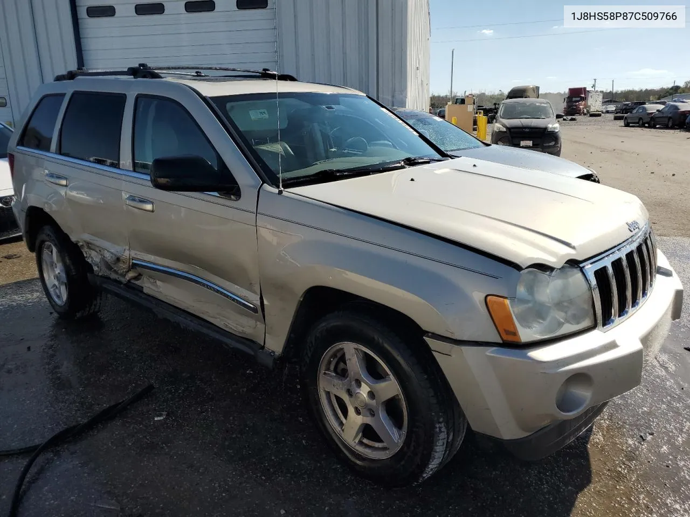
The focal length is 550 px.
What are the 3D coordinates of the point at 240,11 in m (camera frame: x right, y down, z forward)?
(-1.65, -3.88, 8.68)

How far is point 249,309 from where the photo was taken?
2828 millimetres

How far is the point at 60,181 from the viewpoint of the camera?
4023mm

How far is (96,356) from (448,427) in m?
2.75

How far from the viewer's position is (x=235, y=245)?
2.79 meters

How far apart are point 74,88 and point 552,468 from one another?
4037mm

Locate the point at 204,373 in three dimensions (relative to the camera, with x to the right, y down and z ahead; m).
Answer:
(-0.92, 0.76, 3.64)

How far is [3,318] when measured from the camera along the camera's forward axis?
4672 millimetres

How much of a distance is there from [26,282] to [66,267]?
70.1 inches

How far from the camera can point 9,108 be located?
31.3 feet

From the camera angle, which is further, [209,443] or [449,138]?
[449,138]

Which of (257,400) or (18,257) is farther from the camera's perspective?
(18,257)

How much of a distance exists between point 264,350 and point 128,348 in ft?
5.59

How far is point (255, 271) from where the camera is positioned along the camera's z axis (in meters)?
2.72

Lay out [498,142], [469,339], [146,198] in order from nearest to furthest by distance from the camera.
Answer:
[469,339], [146,198], [498,142]

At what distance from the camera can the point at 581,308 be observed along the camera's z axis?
2133 mm

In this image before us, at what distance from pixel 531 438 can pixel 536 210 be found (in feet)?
3.26

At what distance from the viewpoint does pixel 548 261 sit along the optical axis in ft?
6.75

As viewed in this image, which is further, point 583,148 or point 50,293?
point 583,148

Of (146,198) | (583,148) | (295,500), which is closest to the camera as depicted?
(295,500)

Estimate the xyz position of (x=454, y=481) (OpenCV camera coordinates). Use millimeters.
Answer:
(510, 1036, 2568)

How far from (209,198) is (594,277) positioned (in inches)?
73.7

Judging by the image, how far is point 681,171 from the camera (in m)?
12.6
